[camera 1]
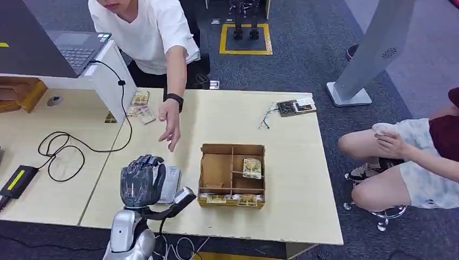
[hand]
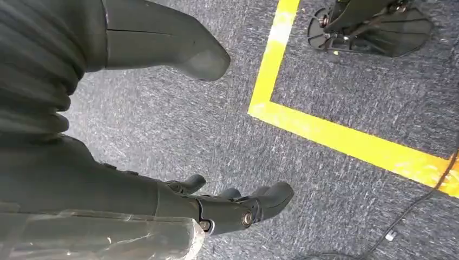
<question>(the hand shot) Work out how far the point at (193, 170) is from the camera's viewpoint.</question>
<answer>834 mm or so.</answer>
